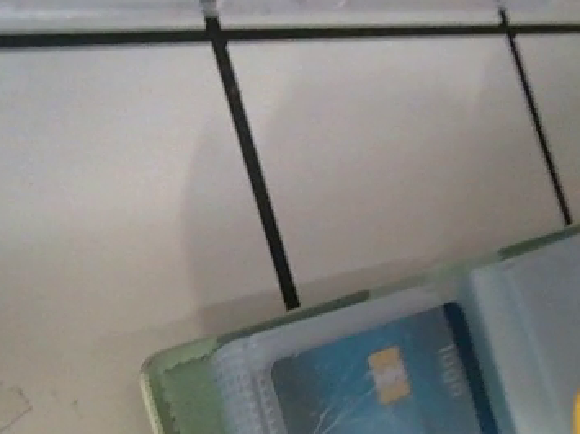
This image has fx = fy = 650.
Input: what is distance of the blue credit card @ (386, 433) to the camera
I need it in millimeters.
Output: ~133mm
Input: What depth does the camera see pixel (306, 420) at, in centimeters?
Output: ~12.6cm
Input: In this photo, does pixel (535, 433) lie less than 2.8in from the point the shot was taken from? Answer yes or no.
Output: No
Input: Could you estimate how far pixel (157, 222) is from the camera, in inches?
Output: ~5.3in
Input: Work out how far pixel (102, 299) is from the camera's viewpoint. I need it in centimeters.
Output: ~12.5cm
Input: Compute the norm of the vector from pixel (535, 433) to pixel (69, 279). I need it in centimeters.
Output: ~11.3cm
